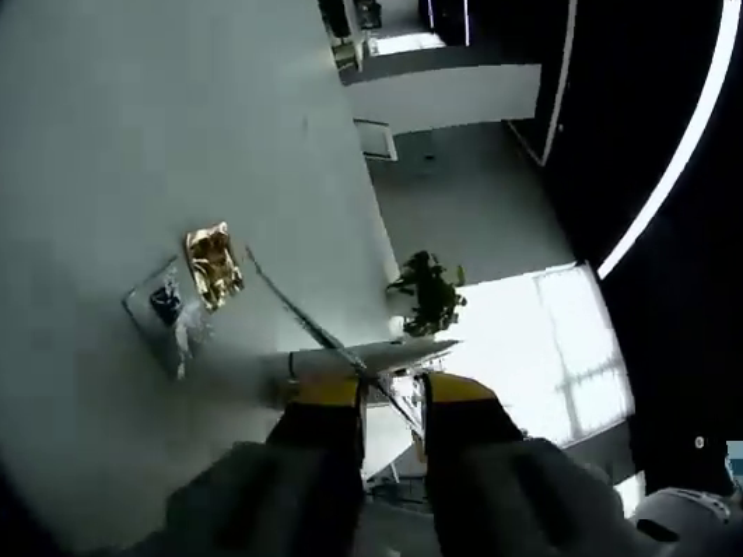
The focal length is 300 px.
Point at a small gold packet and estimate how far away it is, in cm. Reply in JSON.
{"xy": [210, 256], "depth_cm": 20.6}
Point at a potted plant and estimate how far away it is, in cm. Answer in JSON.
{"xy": [421, 295], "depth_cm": 112.2}
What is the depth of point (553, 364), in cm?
219.0
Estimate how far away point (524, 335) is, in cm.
239.2
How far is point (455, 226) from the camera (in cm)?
302.5
